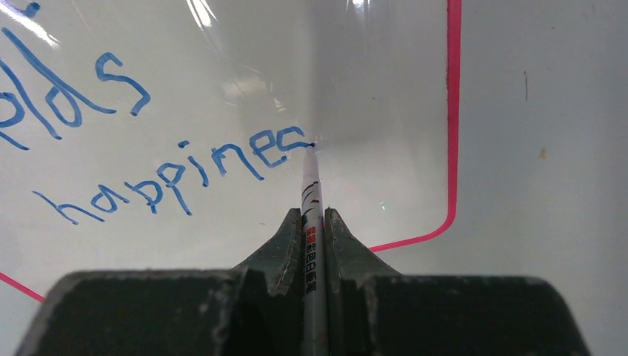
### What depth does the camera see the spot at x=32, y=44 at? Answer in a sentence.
The distance from the camera to the spot at x=32, y=44 is 14.0 cm.

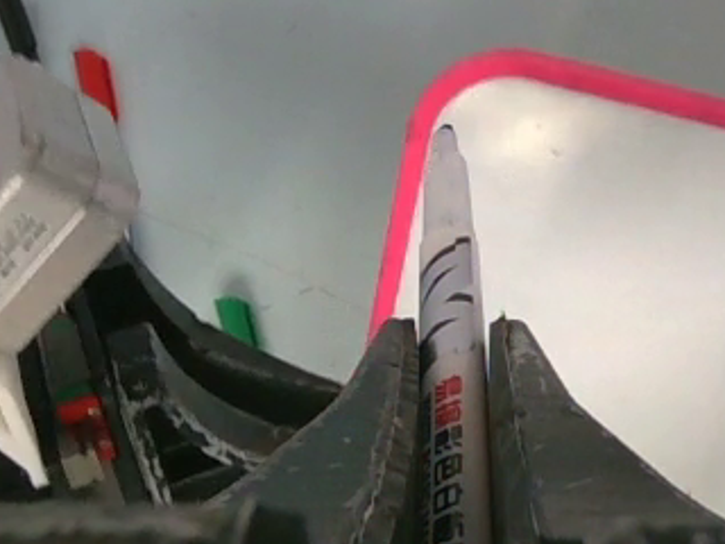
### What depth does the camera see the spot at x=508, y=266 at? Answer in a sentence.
The distance from the camera to the spot at x=508, y=266 is 25.1 cm.

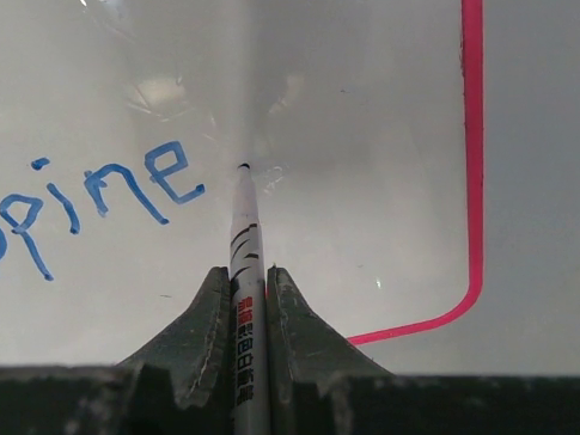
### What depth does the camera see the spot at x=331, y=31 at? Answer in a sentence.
The distance from the camera to the spot at x=331, y=31 is 15.9 cm.

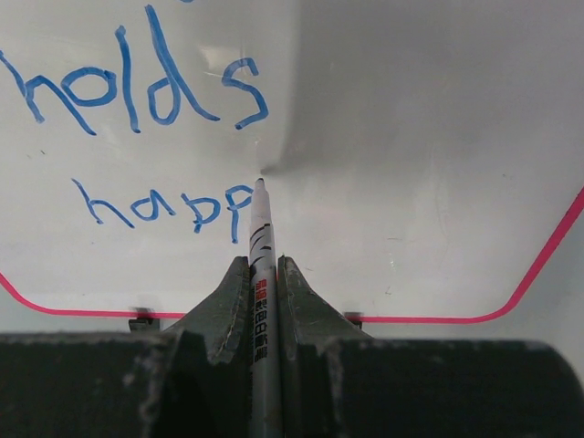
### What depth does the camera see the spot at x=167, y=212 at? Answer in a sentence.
The distance from the camera to the spot at x=167, y=212 is 21.1 cm.

